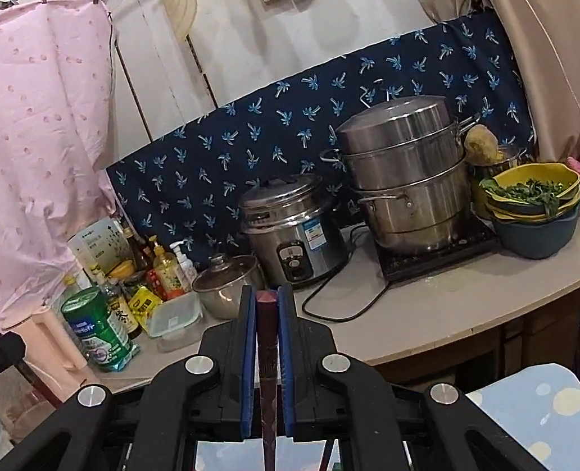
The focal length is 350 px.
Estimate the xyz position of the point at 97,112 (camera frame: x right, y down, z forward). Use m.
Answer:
(-0.682, -0.431, 1.047)

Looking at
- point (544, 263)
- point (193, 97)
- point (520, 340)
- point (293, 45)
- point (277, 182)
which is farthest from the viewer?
point (193, 97)

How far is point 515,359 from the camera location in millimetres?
711

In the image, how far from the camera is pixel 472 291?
0.628 metres

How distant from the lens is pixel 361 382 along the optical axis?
7.1cm

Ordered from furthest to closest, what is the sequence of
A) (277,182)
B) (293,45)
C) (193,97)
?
(193,97)
(293,45)
(277,182)

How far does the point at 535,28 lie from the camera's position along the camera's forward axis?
68.5 cm

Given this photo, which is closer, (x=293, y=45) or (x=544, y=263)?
(x=544, y=263)

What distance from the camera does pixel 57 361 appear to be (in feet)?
1.935

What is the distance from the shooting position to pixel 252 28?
1026 mm

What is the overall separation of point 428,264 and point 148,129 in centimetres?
105.1

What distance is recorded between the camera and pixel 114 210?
1193 millimetres

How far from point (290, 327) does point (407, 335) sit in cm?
56.8

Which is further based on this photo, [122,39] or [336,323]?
[122,39]

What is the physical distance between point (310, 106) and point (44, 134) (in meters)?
0.831

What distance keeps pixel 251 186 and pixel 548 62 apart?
3.384 feet

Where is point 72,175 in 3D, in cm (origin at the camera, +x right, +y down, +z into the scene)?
(-69.7, -18.2, 94.9)

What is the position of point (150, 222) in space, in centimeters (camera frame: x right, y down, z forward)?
(-51.2, -4.5, 121.1)

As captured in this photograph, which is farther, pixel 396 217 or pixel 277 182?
pixel 277 182

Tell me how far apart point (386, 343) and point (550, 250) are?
1.323ft

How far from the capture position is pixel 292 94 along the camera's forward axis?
3.234 ft

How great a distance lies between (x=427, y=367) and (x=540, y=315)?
296 mm

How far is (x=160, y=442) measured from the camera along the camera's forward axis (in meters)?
0.051
